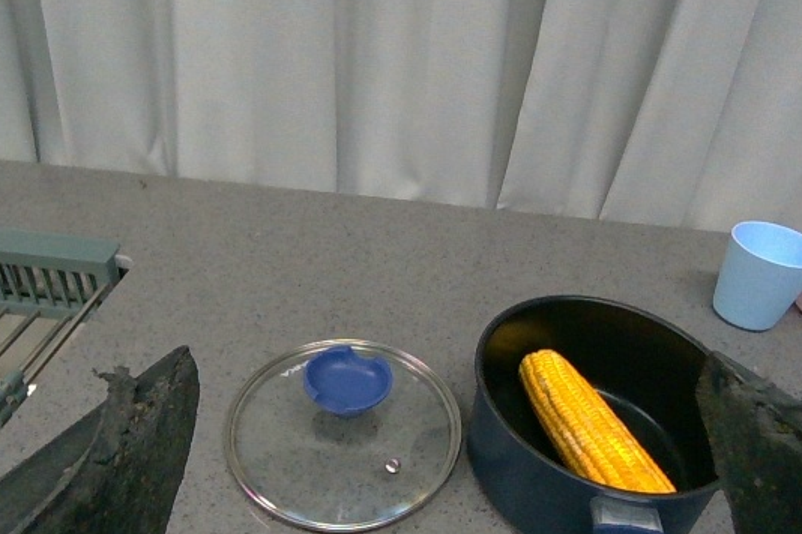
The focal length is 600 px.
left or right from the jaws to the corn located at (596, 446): right
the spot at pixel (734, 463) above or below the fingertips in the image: below
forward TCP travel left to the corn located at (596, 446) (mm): 178
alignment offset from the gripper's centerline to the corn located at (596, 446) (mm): 117 right, 212 down
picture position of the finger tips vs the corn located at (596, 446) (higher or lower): higher
